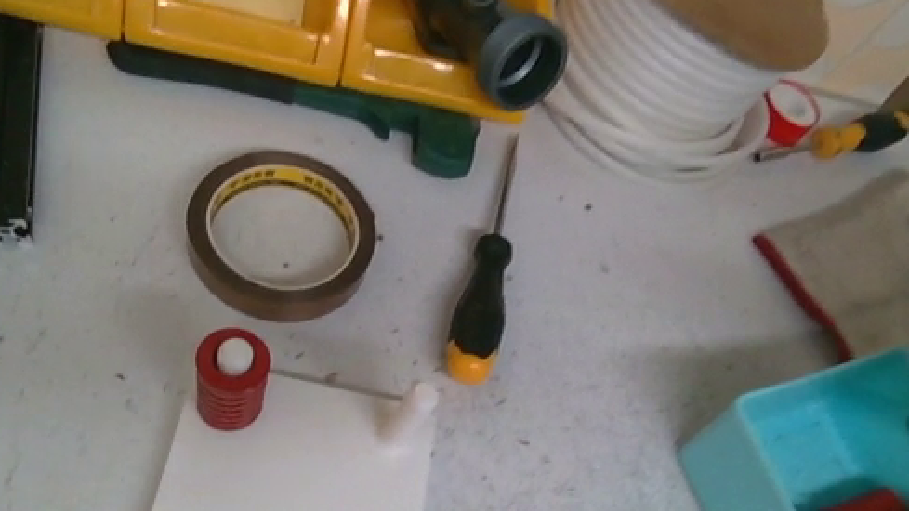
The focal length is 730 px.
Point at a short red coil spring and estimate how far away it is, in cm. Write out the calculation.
Position in the image: (231, 378)
Edge pixels: (197, 379), (266, 379)
Size in the image = 266 - 197 = 69 px
Real size: about 2.7 cm
Depth = focal length * real size / size in the image = 730 * 2.7 / 69 = 28.6 cm
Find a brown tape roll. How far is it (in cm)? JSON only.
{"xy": [283, 300], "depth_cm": 37.1}
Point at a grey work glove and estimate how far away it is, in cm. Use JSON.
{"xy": [896, 251], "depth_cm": 56.5}
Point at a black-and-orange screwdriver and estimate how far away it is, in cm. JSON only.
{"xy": [480, 298], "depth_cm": 40.4}
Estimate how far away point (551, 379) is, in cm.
42.6
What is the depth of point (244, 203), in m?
0.408
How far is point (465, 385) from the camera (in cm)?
40.6
